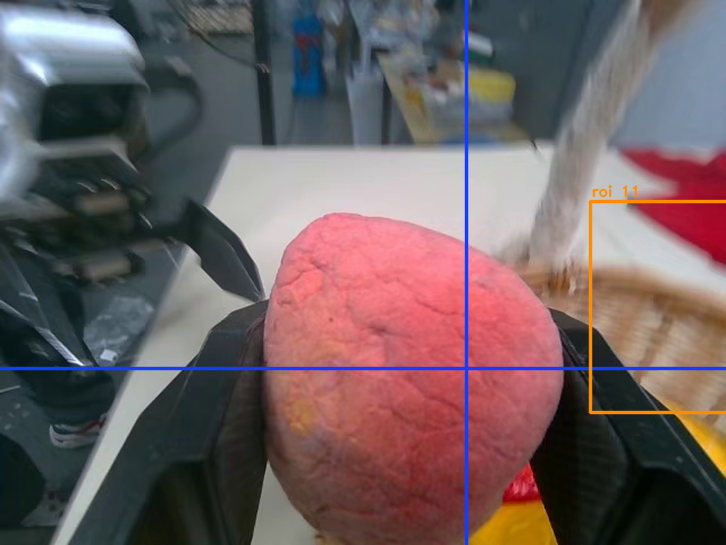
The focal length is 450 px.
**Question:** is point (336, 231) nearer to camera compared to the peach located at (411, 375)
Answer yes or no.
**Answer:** No

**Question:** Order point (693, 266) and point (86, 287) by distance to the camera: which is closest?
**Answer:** point (86, 287)

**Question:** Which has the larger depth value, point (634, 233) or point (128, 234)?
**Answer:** point (634, 233)

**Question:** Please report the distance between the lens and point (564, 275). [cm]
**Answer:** 21.0

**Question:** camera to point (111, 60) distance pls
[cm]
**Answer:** 16.3

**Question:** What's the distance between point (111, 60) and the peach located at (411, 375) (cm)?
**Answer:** 16.8

